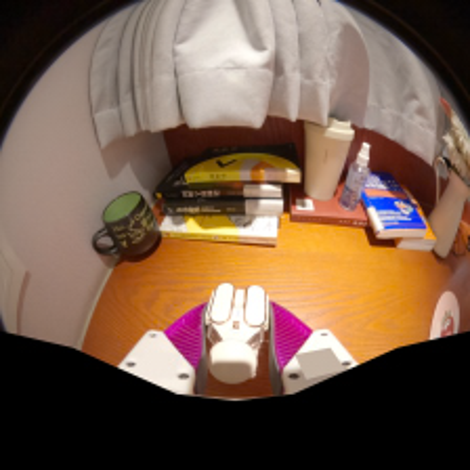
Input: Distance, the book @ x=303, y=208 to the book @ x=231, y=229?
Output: Approximately 13.8 centimeters.
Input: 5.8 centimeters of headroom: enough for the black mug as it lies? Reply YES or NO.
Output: NO
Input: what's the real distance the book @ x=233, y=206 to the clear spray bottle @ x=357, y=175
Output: That's roughly 22.5 centimeters.
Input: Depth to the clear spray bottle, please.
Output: It's about 25.0 centimeters away.
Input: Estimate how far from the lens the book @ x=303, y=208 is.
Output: Looks like 31.9 centimeters.
